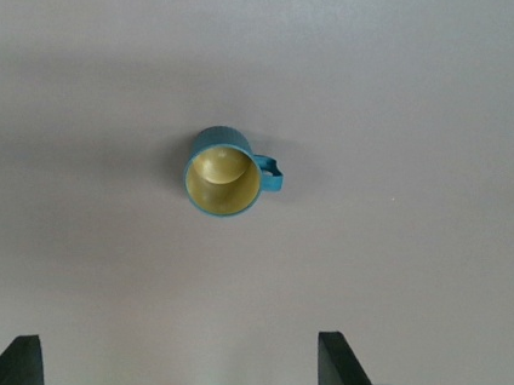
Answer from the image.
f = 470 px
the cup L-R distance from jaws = 3.2 centimeters right.
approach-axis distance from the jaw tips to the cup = 41.4 centimeters.
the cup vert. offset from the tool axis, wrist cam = 0.3 centimeters up.
